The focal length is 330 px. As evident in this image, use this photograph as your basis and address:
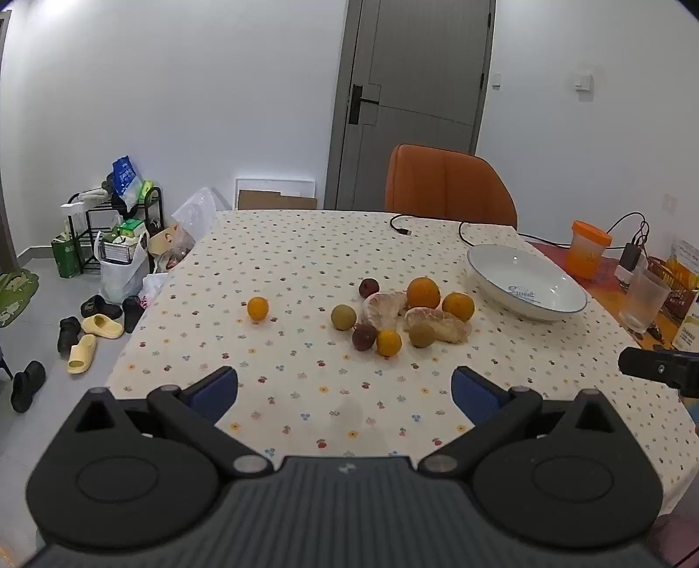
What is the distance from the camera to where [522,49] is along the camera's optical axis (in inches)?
45.95

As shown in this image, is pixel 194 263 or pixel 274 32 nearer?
pixel 194 263

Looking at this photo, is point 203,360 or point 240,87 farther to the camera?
point 240,87

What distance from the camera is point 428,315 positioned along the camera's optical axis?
353 mm

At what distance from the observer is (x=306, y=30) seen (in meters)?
1.34

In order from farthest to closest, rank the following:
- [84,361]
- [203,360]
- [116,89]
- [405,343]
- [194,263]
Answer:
[116,89], [84,361], [194,263], [405,343], [203,360]

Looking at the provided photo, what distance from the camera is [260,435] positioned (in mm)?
220

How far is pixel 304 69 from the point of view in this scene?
1.47 meters

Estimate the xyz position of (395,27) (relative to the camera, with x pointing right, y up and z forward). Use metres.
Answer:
(0.275, 1.486, 1.364)

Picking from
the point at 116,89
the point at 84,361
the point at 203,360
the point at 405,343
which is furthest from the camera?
the point at 116,89

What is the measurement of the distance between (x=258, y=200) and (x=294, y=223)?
1.27 metres

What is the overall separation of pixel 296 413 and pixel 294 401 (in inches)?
0.53

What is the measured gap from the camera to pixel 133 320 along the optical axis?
134.5 cm

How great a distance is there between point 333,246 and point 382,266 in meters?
0.09

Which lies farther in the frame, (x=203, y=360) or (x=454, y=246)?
(x=454, y=246)

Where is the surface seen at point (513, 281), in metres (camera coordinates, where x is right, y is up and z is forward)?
(0.276, 0.017, 0.488)

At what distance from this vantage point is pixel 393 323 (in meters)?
0.35

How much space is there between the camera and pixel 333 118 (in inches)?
63.77

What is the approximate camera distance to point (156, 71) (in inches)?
51.06

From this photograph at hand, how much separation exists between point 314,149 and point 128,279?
4.092 feet

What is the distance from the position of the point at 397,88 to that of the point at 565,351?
1.73 m

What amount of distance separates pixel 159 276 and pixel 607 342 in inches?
66.14

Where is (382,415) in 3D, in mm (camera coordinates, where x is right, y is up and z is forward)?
(29, -100, 250)
